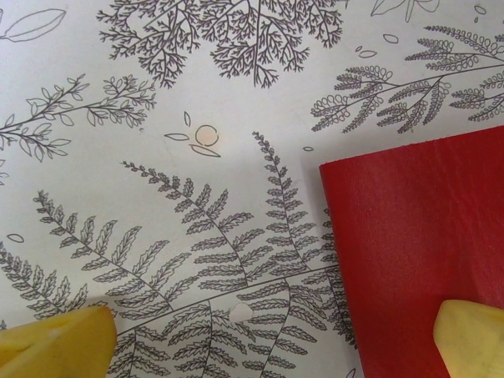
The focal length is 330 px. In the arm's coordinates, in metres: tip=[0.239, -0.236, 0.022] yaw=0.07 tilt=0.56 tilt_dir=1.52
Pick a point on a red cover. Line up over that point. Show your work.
Red cover: pixel (425, 250)
Going straight down, the gripper lands at: (273, 312)
Error right in the picture ≈ 0.043 m
Error up in the picture ≈ 0.019 m
Picture right, in the arm's axes = (cos(yaw), sin(yaw)) = (cos(0.07), sin(0.07)) = (0.998, 0.070)
Picture up, in the arm's axes = (-sin(yaw), cos(yaw)) = (-0.070, 0.998)
Move = error right × picture right + error up × picture up = 0.043 × (0.998, 0.070) + 0.019 × (-0.070, 0.998) = (0.042, 0.022) m
New position = tip + move = (0.239, -0.236) + (0.042, 0.022) = (0.281, -0.214) m
Distance to move = √(0.042² + 0.022²) = 0.047 m
Lined up before moving (within 0.02 m)? 0.047 ≥ 0.02, so no
